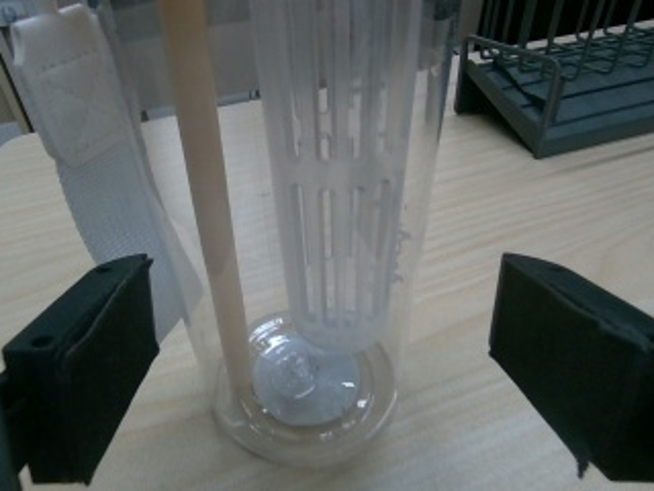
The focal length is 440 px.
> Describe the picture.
A clear cylindrical container with a slotted translucent insert and a beige stick-like part stands on a wooden table between two black gripper fingers, with a pale strap on the left and a dark wire rack behind.
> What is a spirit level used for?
A spirit level is used to check whether a surface is perfectly horizontal or vertical.
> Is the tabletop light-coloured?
Yes, the tabletop is a light wood colour.
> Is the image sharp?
No, the image is somewhat soft and grainy, with fairly dull lighting.
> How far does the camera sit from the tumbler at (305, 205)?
around 105 millimetres
